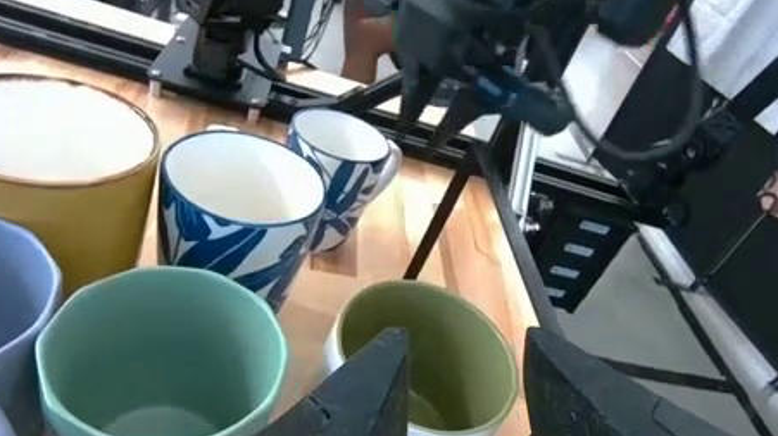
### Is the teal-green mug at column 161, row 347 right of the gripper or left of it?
left

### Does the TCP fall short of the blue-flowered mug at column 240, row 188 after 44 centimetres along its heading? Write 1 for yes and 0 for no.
0

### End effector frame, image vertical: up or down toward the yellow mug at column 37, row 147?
up

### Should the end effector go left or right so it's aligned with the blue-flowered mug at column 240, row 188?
left

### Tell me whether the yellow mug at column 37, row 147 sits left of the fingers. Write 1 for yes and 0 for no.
1

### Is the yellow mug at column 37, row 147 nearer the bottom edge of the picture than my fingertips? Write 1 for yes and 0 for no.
0

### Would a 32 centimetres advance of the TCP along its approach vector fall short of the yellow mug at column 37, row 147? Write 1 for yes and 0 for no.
0

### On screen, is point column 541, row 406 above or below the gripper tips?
below

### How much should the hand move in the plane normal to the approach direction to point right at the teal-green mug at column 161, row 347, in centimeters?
left 13.4 centimetres and down 7.5 centimetres

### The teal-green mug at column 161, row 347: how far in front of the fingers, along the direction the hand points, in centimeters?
13.5 centimetres

